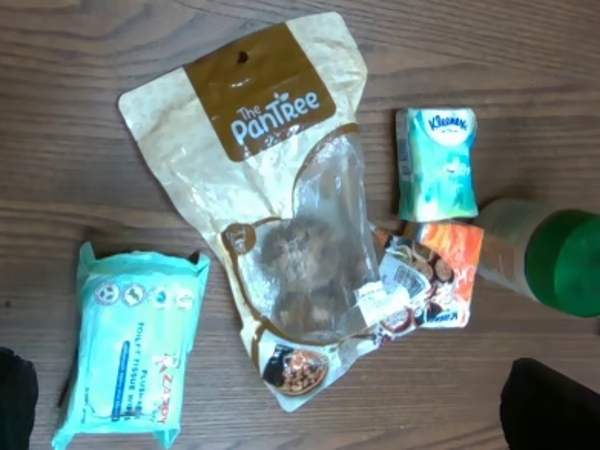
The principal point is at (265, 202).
Where does the teal wipes pack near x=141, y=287 lie, in centimetres, relative to the point between the gripper's closed fingertips? Use camera axes x right, y forward, z up. -> (-7.1, 19.8, -1.6)
